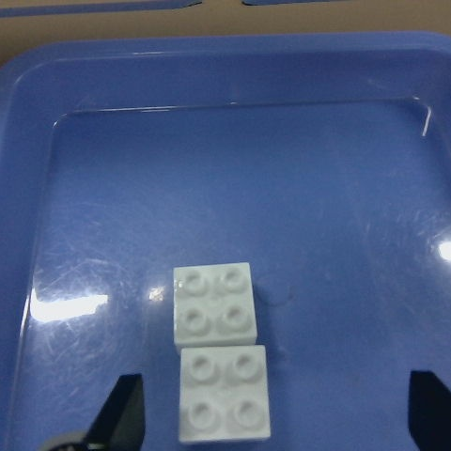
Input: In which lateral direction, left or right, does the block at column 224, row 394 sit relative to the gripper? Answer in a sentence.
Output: For alignment with the block at column 224, row 394, the direction of travel is left.
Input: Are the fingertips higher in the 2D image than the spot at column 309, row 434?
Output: Yes.
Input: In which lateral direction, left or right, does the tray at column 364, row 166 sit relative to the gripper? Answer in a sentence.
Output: For alignment with the tray at column 364, row 166, the direction of travel is right.
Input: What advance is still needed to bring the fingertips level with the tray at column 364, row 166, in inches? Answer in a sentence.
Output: The along-axis distance from the fingertips to the tray at column 364, row 166 works out to 4.1 in.
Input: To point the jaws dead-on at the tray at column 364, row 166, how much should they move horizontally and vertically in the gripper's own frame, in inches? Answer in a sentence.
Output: The alignment correction needed for the tray at column 364, row 166 in the tool frame is 2.3 in right and 3.3 in up.
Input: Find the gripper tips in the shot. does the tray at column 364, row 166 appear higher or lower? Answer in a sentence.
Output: In the shot, the tray at column 364, row 166 appears higher than the gripper tips.
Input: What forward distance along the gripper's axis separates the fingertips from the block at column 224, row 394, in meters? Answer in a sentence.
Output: Moving straight along its axis, the tool tip reaches the level of the block at column 224, row 394 after 0.008 m.
